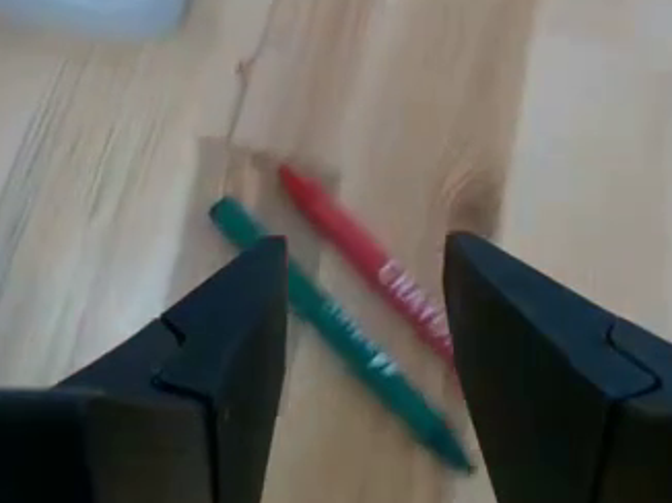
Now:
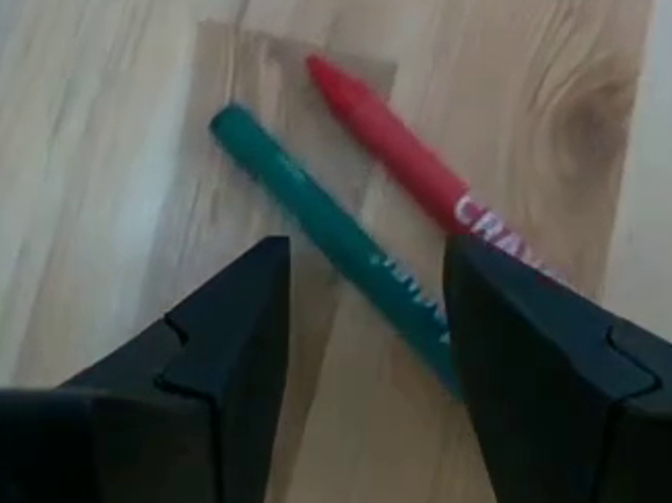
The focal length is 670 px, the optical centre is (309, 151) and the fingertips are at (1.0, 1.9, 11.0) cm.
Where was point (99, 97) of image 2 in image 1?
[125, 191]
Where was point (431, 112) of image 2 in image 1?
[366, 206]
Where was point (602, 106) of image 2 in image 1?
[483, 204]
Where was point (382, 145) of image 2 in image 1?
[332, 228]
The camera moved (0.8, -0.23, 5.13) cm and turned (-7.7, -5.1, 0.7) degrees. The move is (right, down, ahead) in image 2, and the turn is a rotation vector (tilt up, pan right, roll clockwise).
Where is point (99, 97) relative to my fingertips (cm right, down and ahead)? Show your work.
In image 1: (125, 191)
Lens distortion: small
Corrected for the turn = (125, 191) rotated by (7.7, 5.1, -0.7) degrees = (188, 103)
Parallax in x = 188 − 99 = 89 px
Pixels from centre = 188 − 309 = -121 px
Depth = (focal length × move right − pixels from centre × move ahead) ÷ parallax = (670 × 0.8 − (-121) × 5.13) ÷ 89 = (536 − (-620.73)) ÷ 89 = 1156.73 ÷ 89 = 13.0 cm
Right of the camera = (x − centre x) × depth ÷ focal length = (99 − 309) × 13.0 ÷ 670 = -4.1 cm
Down from the camera = (y − centre y) × depth ÷ focal length = (97 − 151) × 13.0 ÷ 670 = -1.0 cm
Offset = (right, down, depth) − fingertips = (-4.1, -1.0, 13.0) − (1.0, 1.9, 11.0) = (-5.1, -2.9, 2.0) cm
Would the fingertips close on that exact spot? no
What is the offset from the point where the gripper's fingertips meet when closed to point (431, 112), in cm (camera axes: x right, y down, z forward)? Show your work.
In image 1: (366, 206)
Lens distortion: small
Corrected for the turn = (366, 206) rotated by (7.7, 5.1, -0.7) degrees = (427, 115)
Parallax in x = 427 − 431 = -4 px, too small to triangulate
Depth by eye ≈ 12.6 cm
Right of the camera = (x − centre x) × depth ÷ focal length = (431 − 309) × 12.6 ÷ 670 = 2.3 cm
Down from the camera = (y − centre y) × depth ÷ focal length = (112 − 151) × 12.6 ÷ 670 = -0.7 cm
Offset = (right, down, depth) − fingertips = (2.3, -0.7, 12.6) − (1.0, 1.9, 11.0) = (1.3, -2.6, 1.6) cm
Would the fingertips close on that exact spot? no
